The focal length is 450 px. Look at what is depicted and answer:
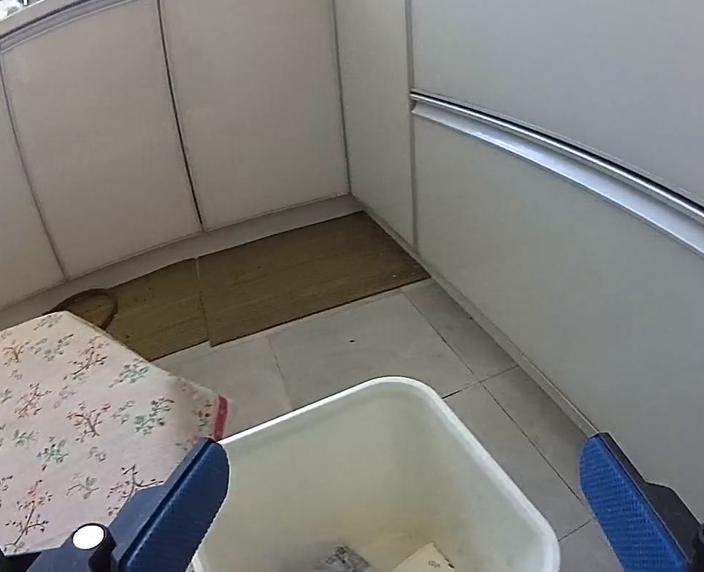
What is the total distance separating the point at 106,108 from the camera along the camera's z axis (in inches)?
33.55

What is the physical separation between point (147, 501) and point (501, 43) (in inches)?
21.71

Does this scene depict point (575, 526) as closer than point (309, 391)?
Yes

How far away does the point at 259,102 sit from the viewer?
0.988 metres

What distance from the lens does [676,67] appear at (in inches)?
10.24

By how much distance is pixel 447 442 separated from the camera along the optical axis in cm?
33.2

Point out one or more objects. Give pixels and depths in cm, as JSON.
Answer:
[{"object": "white bin", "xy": [529, 507], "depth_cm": 25.3}, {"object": "woven mat", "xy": [296, 276], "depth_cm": 102.8}]

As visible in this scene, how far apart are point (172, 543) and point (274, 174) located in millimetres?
1086

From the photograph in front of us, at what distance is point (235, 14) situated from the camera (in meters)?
0.855

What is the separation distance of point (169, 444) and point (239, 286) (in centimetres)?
69.6

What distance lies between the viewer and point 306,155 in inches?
43.27

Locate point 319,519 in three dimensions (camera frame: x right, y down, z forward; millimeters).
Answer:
(-39, 235, 410)

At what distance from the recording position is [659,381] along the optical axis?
36.6 cm

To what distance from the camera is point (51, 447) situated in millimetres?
342

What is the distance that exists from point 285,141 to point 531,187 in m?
0.721

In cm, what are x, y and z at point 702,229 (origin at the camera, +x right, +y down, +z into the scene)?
(28.7, -5.4, 28.6)

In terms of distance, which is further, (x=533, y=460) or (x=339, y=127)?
(x=339, y=127)

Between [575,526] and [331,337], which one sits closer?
[575,526]
